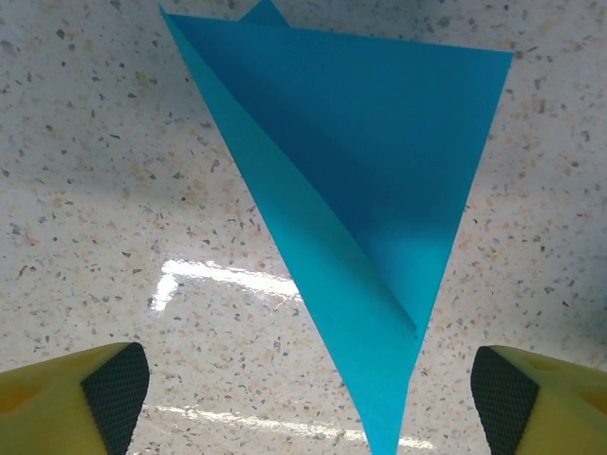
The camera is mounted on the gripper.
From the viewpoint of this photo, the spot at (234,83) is 12.2 centimeters away.
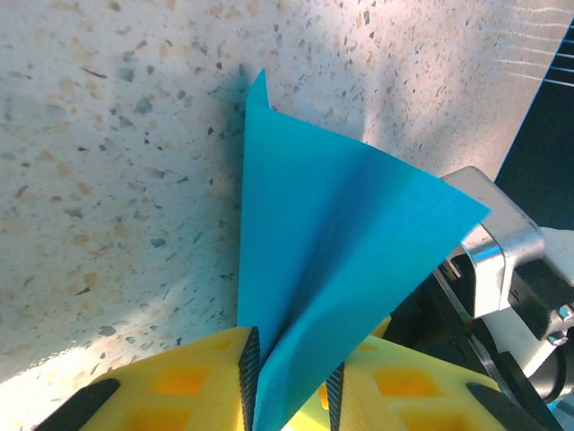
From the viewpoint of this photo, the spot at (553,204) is 55.7 centimeters away.
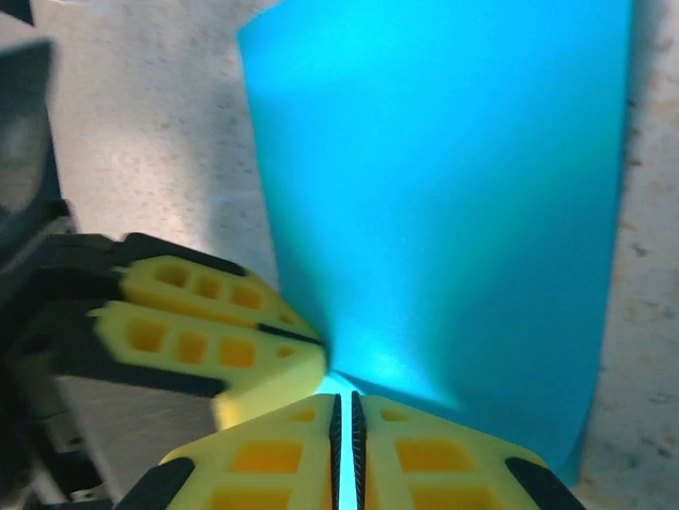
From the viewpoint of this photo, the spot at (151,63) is 22.0 centimeters away.
